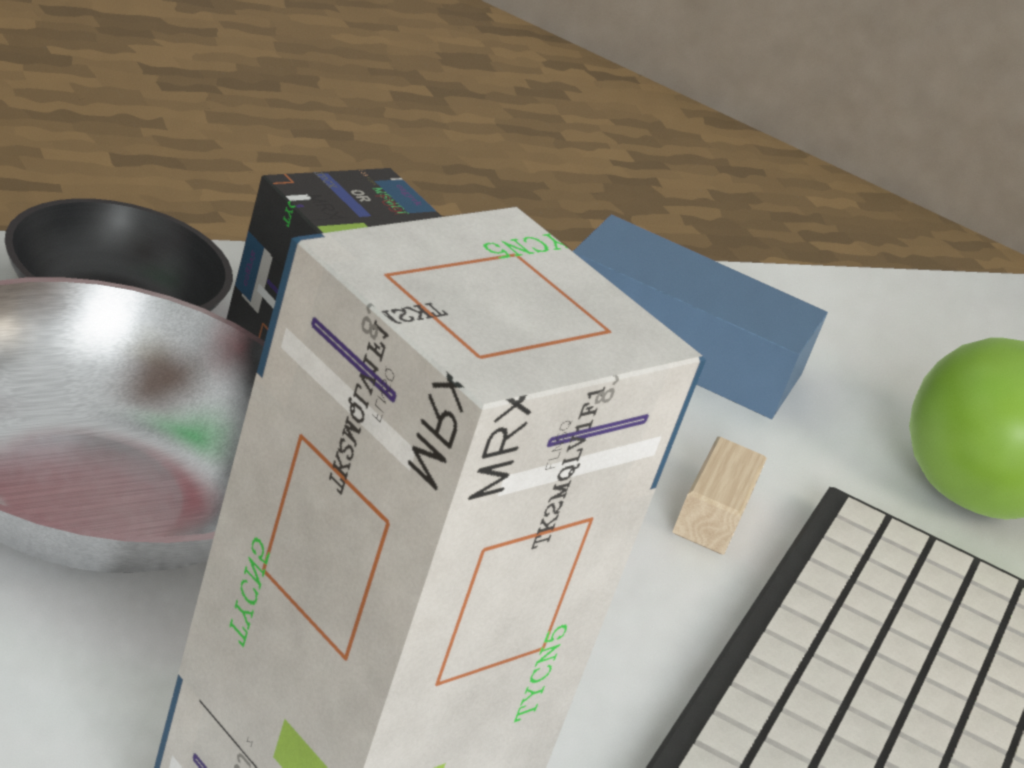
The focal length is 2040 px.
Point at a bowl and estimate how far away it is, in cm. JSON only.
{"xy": [118, 249], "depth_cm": 83.1}
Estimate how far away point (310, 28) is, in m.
3.112
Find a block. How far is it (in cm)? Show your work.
Pixel: (719, 495)
Edges: (693, 483), (745, 506)
Size in pixels = √((745 − 693)² + (506 − 483)²) = 57 px
Real size ≈ 2.2 cm
Distance from the camera = focal length × real size ÷ size in pixels = 2040 × 2.2 ÷ 57 = 78.7 cm
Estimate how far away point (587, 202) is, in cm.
286.9
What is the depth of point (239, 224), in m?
2.527
